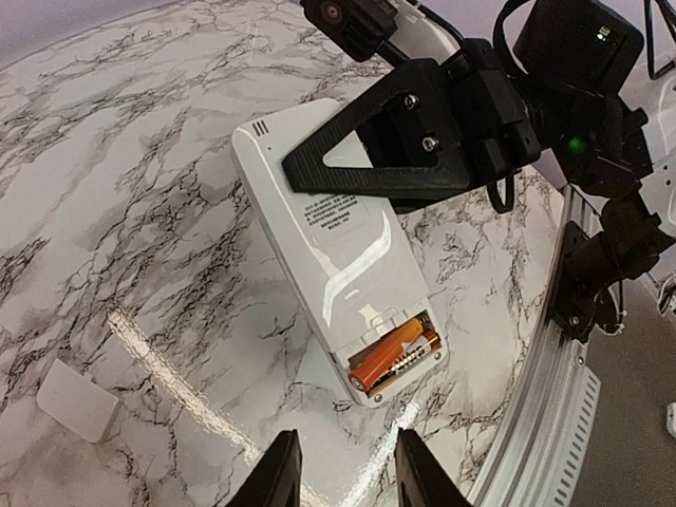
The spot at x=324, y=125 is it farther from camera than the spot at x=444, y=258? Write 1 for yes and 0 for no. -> 0
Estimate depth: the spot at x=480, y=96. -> roughly 136 millimetres
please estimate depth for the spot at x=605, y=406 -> roughly 316 millimetres
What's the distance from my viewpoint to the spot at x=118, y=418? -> roughly 182 millimetres
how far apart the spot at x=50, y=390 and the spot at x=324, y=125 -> roughly 229 millimetres
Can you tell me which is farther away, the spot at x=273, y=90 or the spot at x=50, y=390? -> the spot at x=273, y=90
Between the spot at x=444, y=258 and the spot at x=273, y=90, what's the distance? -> roughly 275 millimetres
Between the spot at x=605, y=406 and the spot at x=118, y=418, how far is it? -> roughly 475 millimetres
